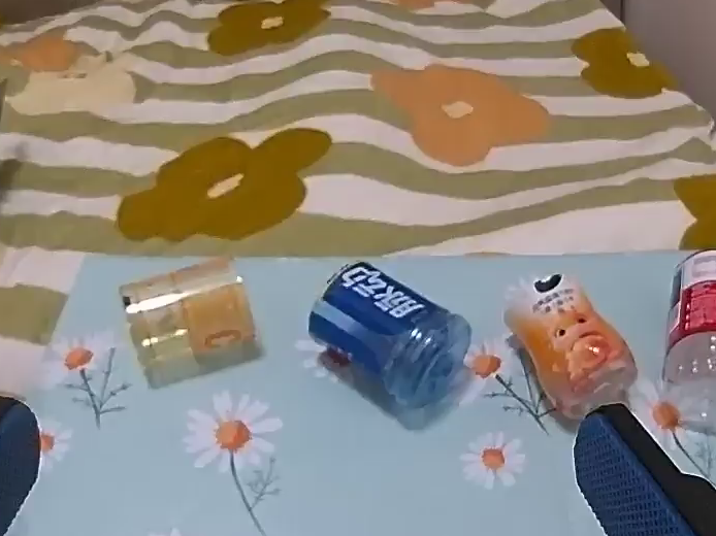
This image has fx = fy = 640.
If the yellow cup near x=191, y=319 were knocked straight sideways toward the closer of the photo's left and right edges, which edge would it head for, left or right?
left
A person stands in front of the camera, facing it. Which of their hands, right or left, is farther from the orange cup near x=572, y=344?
right
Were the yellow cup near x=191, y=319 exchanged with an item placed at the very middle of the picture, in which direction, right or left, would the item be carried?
left
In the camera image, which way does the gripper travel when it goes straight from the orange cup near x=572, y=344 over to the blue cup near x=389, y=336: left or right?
left
